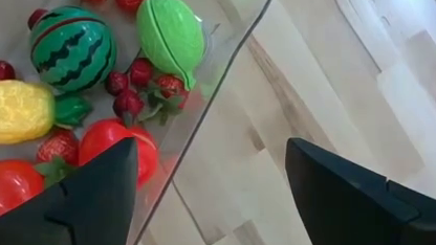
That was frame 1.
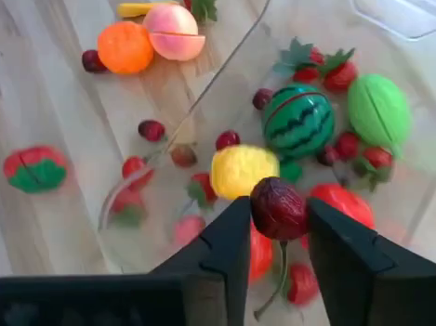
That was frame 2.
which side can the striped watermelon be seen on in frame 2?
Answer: right
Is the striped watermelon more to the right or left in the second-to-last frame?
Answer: left
